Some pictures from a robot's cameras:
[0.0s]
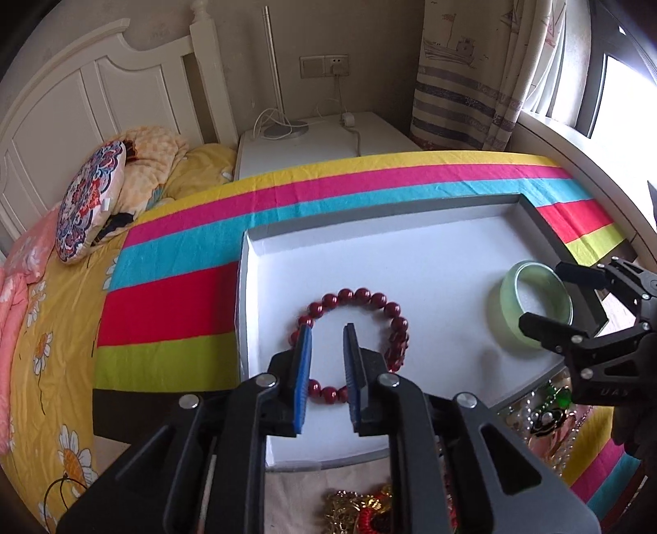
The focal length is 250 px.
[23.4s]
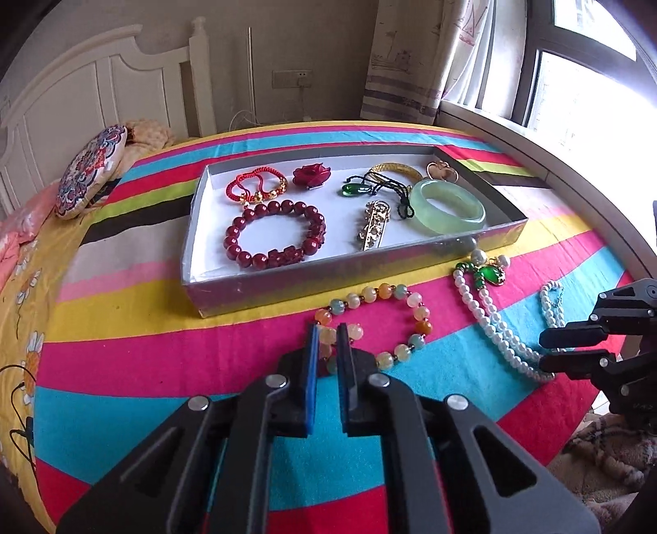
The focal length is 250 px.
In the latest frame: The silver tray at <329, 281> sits 15.4 cm from the camera.
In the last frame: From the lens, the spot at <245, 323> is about 14.4 cm away.
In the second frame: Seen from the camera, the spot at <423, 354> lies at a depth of 13.4 cm.
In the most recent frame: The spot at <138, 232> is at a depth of 20.3 cm.
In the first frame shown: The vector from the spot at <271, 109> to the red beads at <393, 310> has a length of 80.6 cm.
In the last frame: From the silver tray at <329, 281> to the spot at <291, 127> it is 38.7 cm.
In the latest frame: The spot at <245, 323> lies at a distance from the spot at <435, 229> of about 16.7 cm.
